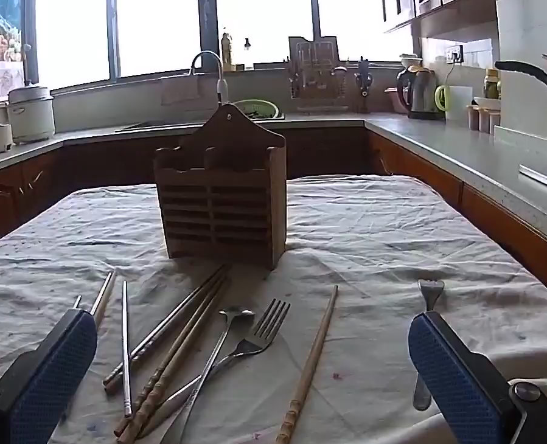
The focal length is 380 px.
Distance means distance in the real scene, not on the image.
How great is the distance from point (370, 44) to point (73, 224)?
210.1 centimetres

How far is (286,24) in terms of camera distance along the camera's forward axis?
81.99 inches

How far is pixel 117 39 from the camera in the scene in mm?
2125

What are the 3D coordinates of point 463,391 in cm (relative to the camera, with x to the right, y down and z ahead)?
(4.6, 4.1, 7.6)

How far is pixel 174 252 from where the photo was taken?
1.531 feet

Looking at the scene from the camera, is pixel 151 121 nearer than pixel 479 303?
No

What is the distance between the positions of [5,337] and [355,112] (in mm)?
1880

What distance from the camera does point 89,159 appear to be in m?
1.62

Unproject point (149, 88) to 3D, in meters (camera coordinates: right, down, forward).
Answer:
(-0.729, -0.791, 2.043)

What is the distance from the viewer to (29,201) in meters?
1.35

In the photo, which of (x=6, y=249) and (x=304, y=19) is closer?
(x=6, y=249)

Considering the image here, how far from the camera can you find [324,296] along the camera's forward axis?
1.215 feet

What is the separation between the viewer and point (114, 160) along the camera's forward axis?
1623 mm

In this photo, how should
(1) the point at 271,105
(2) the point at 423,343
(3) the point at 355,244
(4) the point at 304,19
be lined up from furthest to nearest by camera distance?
(4) the point at 304,19, (1) the point at 271,105, (3) the point at 355,244, (2) the point at 423,343

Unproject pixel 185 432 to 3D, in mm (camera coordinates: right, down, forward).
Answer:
(-55, 138, 213)

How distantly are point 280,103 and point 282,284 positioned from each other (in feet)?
5.84

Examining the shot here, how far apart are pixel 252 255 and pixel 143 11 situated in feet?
7.56

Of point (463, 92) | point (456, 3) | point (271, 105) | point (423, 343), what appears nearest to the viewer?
point (423, 343)

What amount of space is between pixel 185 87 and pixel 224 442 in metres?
2.09

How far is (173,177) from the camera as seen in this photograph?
16.85 inches

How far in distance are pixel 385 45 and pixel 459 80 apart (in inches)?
25.88

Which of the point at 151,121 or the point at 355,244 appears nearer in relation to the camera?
the point at 355,244

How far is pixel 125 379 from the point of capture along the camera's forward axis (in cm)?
24.6
